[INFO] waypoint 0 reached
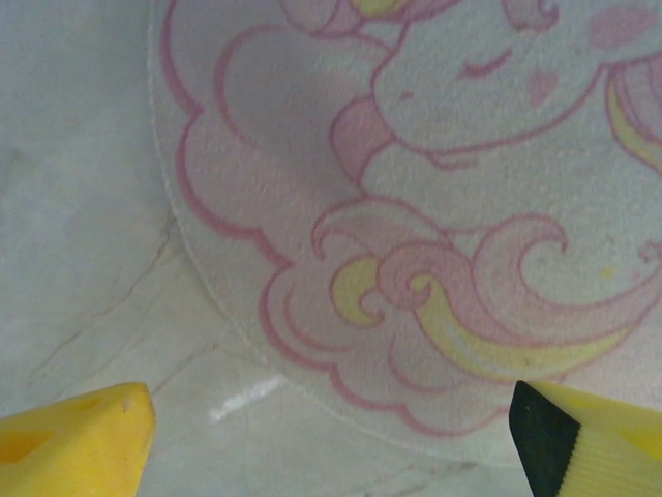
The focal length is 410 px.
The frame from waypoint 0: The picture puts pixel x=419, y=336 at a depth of 10.4 centimetres.
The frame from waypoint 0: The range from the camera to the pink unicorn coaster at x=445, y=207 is 9.1 centimetres.
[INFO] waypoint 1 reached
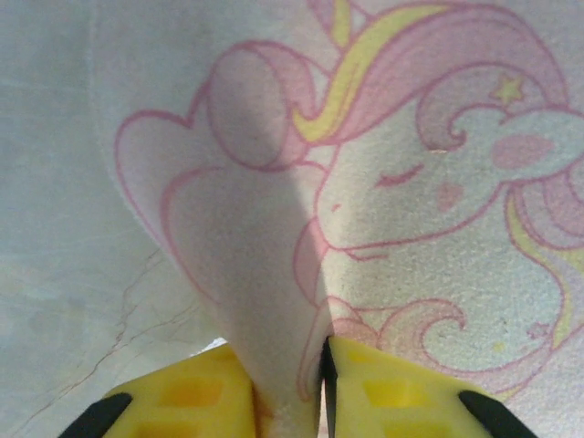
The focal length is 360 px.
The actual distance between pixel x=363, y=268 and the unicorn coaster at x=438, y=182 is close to 2.5 centimetres.
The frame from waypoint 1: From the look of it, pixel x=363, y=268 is 8.2 centimetres from the camera.
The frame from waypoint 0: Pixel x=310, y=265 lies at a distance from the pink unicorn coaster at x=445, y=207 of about 3.4 centimetres.
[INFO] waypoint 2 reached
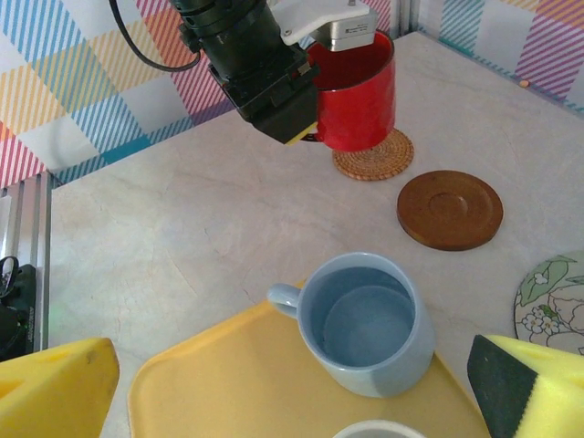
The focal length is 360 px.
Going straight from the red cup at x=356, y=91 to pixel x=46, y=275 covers 45.3 centimetres.
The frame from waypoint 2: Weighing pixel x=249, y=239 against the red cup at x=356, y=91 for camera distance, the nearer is the red cup at x=356, y=91.
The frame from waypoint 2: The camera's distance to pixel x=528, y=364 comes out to 7.2 centimetres.
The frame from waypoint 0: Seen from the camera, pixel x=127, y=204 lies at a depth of 9.4 centimetres.
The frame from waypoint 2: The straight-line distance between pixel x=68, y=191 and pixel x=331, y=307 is 47.5 centimetres.
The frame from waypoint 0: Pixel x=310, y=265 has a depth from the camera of 9.7 centimetres.
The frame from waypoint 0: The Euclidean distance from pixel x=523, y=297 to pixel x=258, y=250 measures 6.5 centimetres.
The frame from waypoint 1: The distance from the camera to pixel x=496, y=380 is 9.9 centimetres.
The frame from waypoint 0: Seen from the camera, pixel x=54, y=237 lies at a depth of 9.8 centimetres.
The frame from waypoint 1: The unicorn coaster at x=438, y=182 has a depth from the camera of 7.4 centimetres.
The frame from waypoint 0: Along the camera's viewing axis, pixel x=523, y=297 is 9.8 centimetres out.
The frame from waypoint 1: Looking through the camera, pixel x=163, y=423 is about 5.7 centimetres away.
